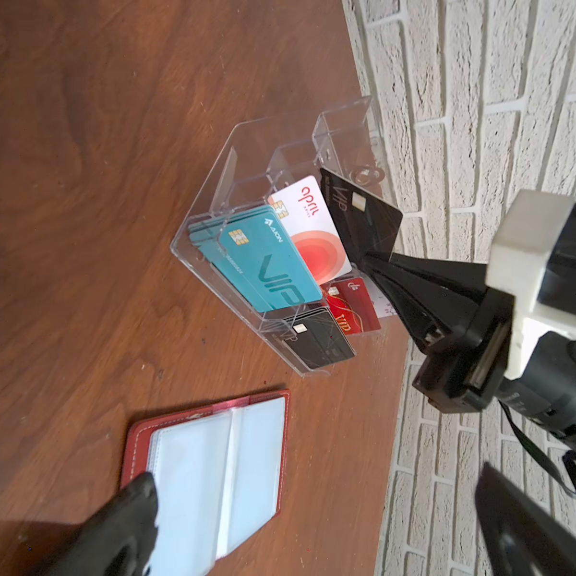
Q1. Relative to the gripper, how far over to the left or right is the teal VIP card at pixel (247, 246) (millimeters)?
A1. left: 38 millimeters

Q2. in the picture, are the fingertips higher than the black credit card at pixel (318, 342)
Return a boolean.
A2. false

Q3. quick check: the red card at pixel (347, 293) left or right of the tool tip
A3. right

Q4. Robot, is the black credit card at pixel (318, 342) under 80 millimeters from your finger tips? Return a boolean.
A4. false

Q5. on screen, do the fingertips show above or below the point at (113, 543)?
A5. above

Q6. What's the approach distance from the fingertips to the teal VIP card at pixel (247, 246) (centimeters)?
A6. ~12.0 centimeters

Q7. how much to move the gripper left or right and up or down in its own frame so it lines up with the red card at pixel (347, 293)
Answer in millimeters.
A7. right: 27 millimeters, down: 27 millimeters

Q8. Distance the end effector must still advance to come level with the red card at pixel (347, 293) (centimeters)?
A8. ~17.8 centimeters

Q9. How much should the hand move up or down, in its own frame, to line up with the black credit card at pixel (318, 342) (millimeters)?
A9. down: 69 millimeters

